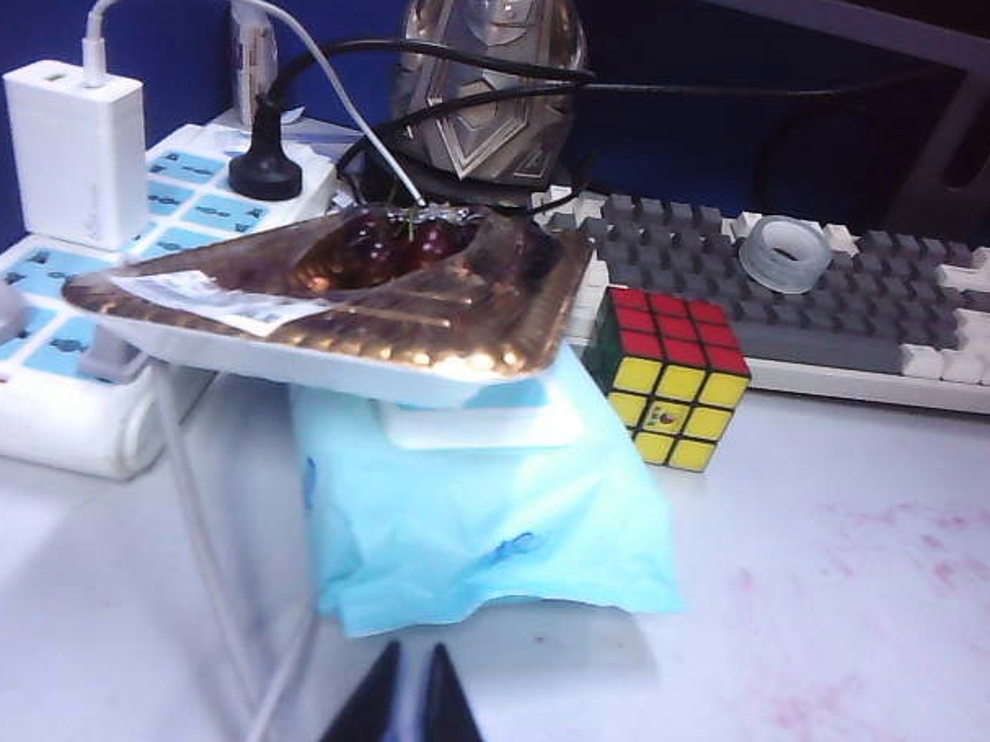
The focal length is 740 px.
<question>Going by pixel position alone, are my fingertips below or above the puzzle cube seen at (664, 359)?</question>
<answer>below</answer>
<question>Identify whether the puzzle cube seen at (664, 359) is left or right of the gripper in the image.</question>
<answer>right</answer>
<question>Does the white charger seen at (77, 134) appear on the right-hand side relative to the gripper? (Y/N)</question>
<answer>N</answer>
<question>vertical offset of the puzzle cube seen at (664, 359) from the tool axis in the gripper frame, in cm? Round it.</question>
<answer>down by 7 centimeters</answer>
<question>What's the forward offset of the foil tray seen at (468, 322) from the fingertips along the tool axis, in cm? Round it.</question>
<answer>roughly 13 centimeters</answer>
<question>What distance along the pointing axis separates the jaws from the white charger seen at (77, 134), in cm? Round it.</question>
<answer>roughly 24 centimeters</answer>
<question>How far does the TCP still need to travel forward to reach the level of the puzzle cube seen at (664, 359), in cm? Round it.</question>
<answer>roughly 20 centimeters</answer>
